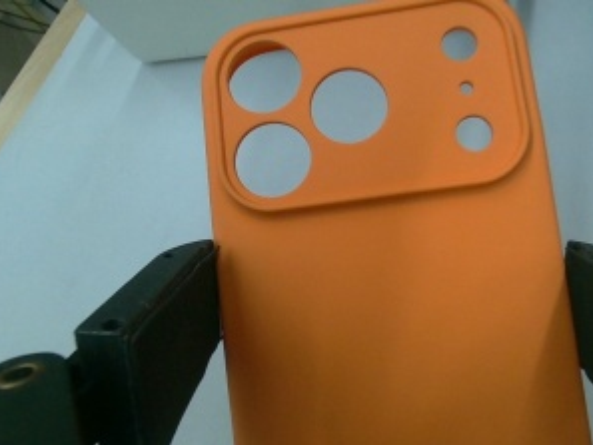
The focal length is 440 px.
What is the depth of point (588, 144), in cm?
19.7
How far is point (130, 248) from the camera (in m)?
0.264
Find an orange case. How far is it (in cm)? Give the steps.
Location: (402, 348)
Edge pixels: (220, 267), (557, 231)
Size in the image = sqrt((557 - 220)^2 + (267 - 231)^2) = 339 px
True size ≈ 6.7 cm
Distance = focal length * true size / size in the image = 440 * 6.7 / 339 = 8.7 cm
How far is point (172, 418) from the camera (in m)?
0.070
